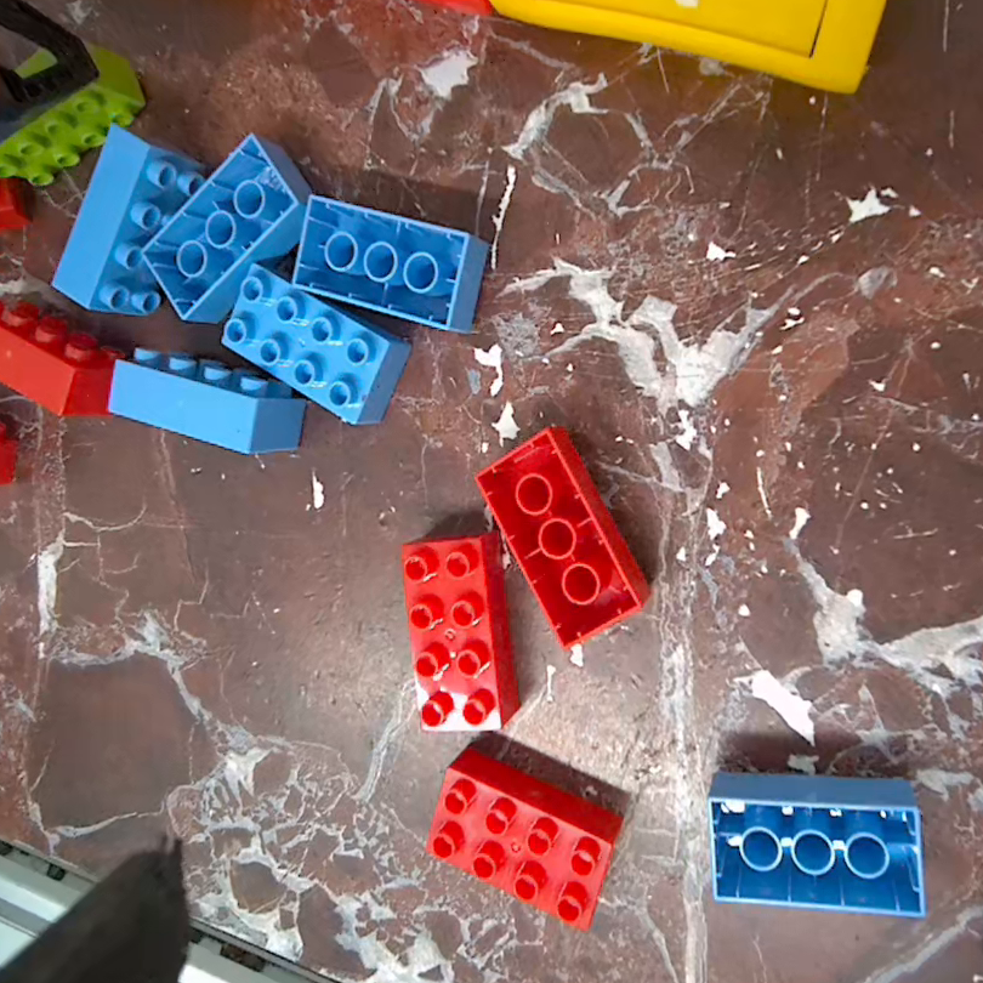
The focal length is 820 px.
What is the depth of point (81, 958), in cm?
7.6
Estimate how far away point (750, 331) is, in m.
0.280
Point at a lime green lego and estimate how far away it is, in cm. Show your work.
Location: (115, 102)
Endpoints: (6, 178), (130, 67)
Size in the image = sqrt((130 - 6)^2 + (178 - 67)^2) = 166 px
Physical size ≈ 7.0 cm
Depth = focal length * physical size / size in the image = 820 * 7.0 / 166 = 34.6 cm
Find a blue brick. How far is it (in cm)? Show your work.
Location: (812, 840)
Endpoints: (713, 840), (920, 849)
Size in the image = sqrt((920 - 713)^2 + (849 - 840)^2) = 207 px
Physical size ≈ 6.5 cm
Depth = focal length * physical size / size in the image = 820 * 6.5 / 207 = 25.7 cm
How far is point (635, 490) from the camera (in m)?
0.293
